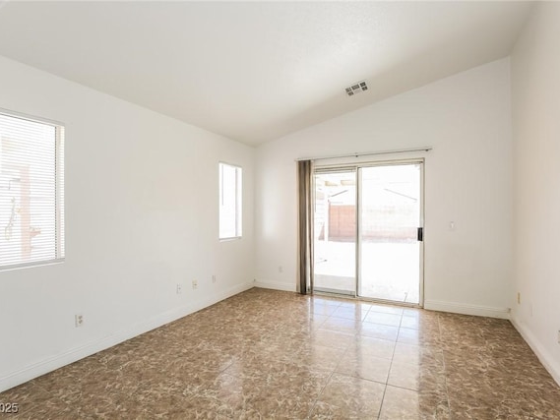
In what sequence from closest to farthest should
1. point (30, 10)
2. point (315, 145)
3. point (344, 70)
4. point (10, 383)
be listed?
point (30, 10), point (10, 383), point (344, 70), point (315, 145)

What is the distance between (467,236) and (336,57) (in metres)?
2.96

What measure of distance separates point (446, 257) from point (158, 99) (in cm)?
427

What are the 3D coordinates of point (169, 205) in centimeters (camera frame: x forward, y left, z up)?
(395, 142, 6)

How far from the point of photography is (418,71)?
393cm

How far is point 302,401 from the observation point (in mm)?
2292

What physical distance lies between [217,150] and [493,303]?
14.6 feet

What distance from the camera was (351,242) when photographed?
5072 millimetres

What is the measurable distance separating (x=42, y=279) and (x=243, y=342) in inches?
77.9

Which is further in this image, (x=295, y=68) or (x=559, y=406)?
(x=295, y=68)

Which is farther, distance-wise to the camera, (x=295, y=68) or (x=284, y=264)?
(x=284, y=264)

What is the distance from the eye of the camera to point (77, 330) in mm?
2908

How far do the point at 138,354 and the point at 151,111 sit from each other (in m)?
2.69

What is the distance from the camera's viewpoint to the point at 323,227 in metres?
5.34

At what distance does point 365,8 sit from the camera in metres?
2.53

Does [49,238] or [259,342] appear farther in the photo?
[259,342]

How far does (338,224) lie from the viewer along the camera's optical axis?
17.1ft

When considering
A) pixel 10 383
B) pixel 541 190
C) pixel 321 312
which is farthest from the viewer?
pixel 321 312

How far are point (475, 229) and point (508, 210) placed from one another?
433 mm

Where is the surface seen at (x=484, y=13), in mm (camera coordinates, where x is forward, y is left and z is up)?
(2950, -1955, 1880)

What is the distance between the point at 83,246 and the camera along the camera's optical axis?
2.96 m

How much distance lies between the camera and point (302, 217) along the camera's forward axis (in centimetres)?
531

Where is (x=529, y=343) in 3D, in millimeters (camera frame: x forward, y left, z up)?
(3193, -2582, -1383)
